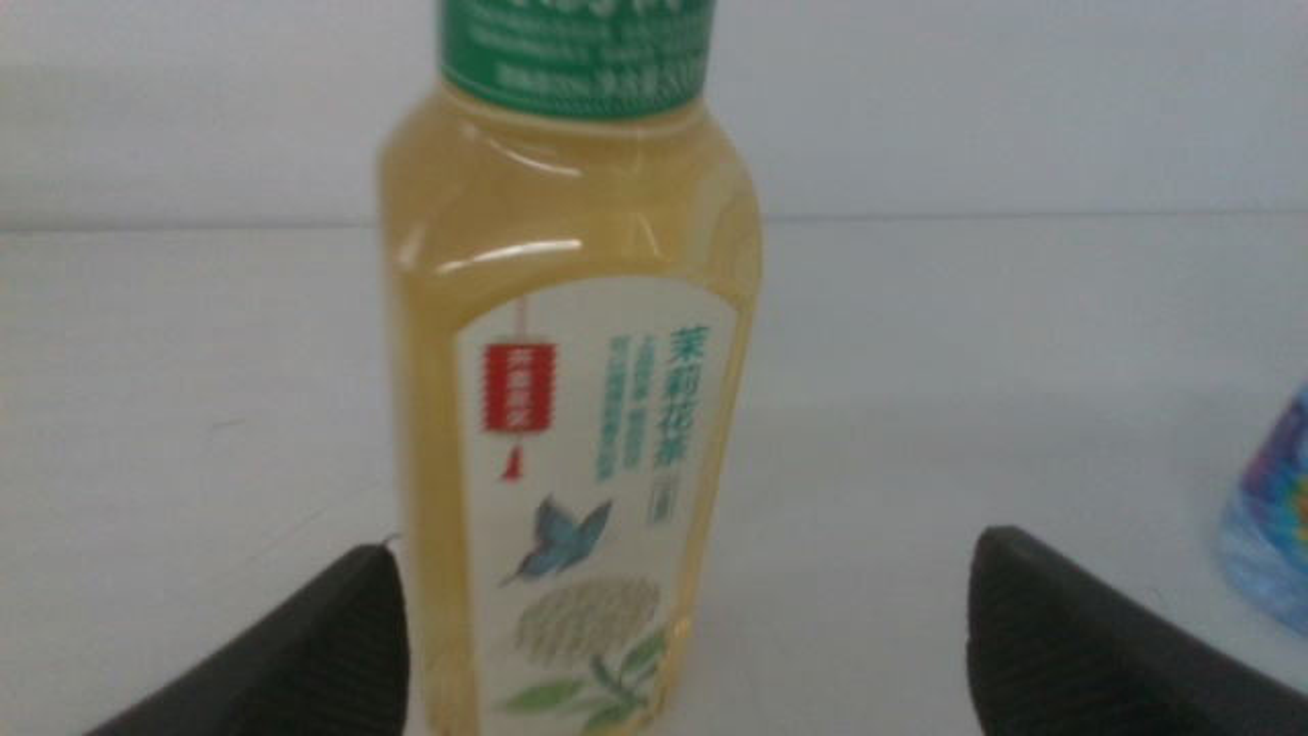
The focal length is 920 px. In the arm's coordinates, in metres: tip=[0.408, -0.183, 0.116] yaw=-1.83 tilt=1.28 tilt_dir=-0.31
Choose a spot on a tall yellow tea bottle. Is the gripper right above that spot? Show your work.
Tall yellow tea bottle: pixel (573, 409)
Where the gripper would land: below the image
Error right in the image: about -0.017 m
Error up in the image: about 0.034 m
Image right, in the arm's axes = (cos(yaw), sin(yaw)) = (cos(-1.83), sin(-1.83)) = (-0.256, -0.967)
Image up, in the arm's axes = (-sin(yaw), cos(yaw)) = (0.967, -0.256)
Move = error right * image right + error up * image up = -0.017 * (-0.256, -0.967) + 0.034 * (0.967, -0.256) = (0.037, 0.008) m
Target = tip + move = (0.408, -0.183) + (0.037, 0.008) = (0.445, -0.175) m
Length of the move = sqrt(0.037^2 + 0.008^2) = 0.038 m
Lined up (within 0.02 m)? 0.038 >= 0.02, so no
